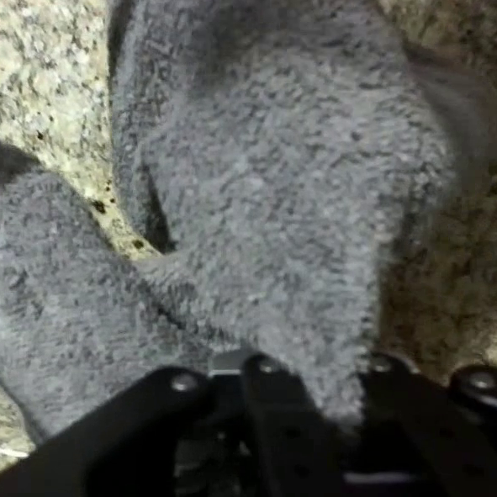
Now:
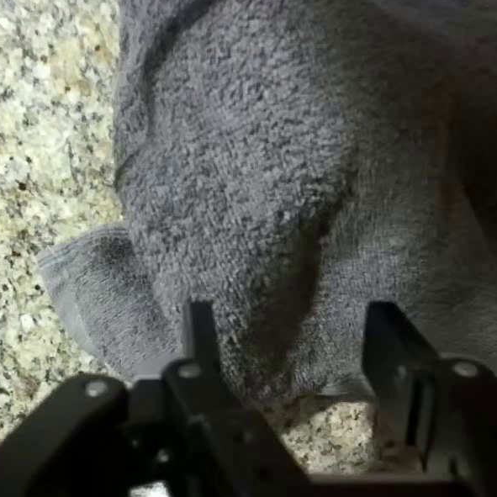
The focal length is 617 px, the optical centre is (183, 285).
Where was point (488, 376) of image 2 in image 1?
on the gripper
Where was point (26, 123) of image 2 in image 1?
[58, 91]
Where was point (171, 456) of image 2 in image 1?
on the gripper
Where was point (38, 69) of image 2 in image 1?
[80, 55]
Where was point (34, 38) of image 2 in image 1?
[84, 31]
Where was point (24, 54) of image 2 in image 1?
[73, 40]
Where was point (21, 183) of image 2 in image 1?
[40, 134]
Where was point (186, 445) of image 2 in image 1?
on the gripper
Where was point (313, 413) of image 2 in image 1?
hidden
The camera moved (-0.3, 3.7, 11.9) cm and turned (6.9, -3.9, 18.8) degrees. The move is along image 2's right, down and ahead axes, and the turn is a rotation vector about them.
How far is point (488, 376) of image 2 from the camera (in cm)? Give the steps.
Same point in image 1: it moves with the camera, so can't triangulate
Estimated depth ≈ 12.6 cm
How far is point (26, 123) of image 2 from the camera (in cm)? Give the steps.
Same point in image 1: (58, 91)
Lens distortion: small
Corrected for the turn = (58, 91) rotated by (-6.9, 3.9, -18.8) degrees = (62, 212)
Parallax in y = 212 - 123 = 89 px
Pixels from centre = 212 - 285 = -73 px
Depth = (focal length * move down - pixels from centre * move ahead) / parallax = (617 * 3.7 - (-73) * 11.9) / 89 = (2282.9 - (-868.7)) / 89 = 3151.6 / 89 = 35.4 cm
